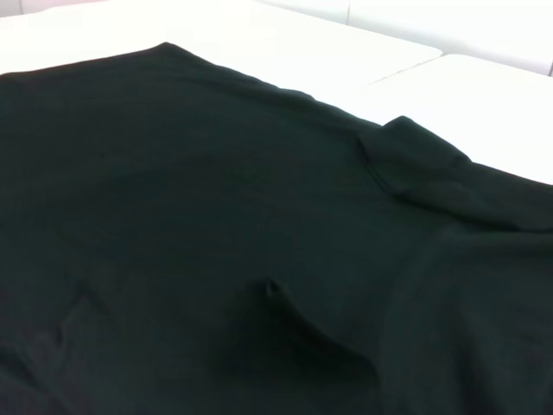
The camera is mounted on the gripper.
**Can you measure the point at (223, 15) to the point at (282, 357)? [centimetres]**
Around 81.5 cm.

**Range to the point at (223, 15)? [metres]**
Its depth is about 0.969 m.

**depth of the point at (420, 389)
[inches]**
Close to 10.9 in.

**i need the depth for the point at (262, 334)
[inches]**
It's about 11.9 in away.

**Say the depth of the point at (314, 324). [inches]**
Looks like 12.2 in.

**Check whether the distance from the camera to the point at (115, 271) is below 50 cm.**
yes

